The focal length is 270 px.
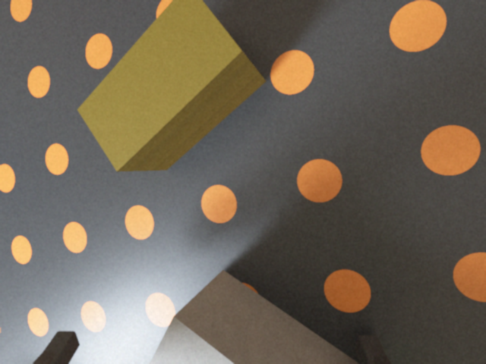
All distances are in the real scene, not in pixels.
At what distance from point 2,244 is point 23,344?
0.056 m

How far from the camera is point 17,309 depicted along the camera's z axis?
0.150 meters

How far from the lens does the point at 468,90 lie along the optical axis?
0.081m

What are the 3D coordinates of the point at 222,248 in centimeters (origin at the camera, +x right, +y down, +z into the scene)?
(-0.8, 2.7, 10.9)

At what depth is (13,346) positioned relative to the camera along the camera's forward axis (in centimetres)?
15.3

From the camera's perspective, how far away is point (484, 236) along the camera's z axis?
82 millimetres

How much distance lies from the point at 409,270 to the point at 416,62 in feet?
0.216

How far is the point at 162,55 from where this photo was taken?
8.1 centimetres

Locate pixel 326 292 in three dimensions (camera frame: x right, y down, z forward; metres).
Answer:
(0.030, 0.039, 0.097)

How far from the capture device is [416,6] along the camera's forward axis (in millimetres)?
84

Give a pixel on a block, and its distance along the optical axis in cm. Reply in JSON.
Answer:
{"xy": [169, 89], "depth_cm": 8.1}

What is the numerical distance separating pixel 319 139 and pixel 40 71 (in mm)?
139

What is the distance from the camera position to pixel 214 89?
8.2cm

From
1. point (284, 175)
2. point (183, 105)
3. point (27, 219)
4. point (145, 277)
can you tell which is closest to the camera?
point (183, 105)

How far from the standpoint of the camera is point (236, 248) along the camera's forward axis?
107 millimetres

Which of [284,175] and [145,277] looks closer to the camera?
[284,175]

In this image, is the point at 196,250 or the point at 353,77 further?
the point at 196,250
